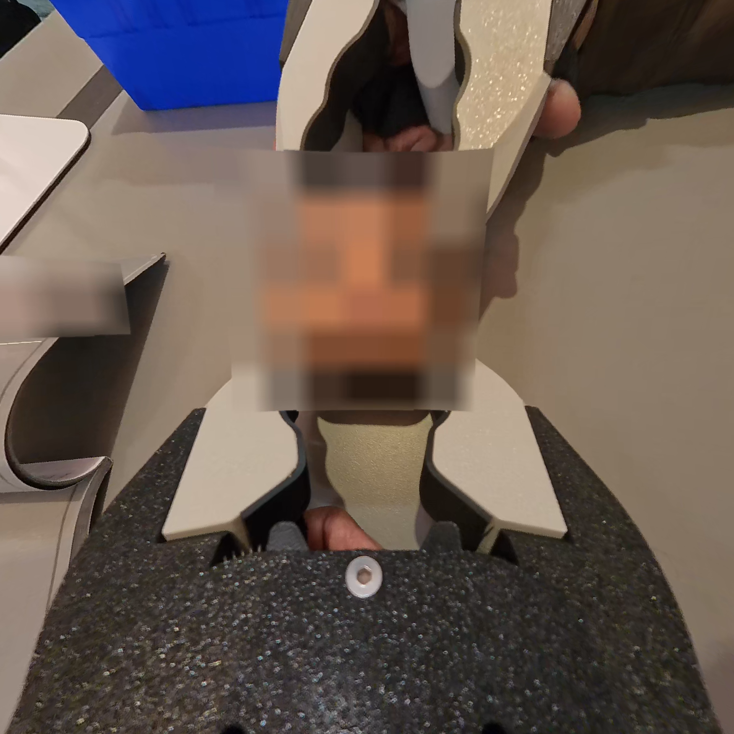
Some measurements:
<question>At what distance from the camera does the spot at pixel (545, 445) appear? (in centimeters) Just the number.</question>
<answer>7.8</answer>
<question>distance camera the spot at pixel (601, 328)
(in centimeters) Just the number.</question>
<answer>15.8</answer>
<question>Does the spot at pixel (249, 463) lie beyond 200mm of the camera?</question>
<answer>No.</answer>
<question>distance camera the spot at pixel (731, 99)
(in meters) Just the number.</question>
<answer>0.204</answer>
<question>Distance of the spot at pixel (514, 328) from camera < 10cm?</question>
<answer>No.</answer>
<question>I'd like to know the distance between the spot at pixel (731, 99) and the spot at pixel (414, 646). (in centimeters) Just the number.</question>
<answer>35.9</answer>
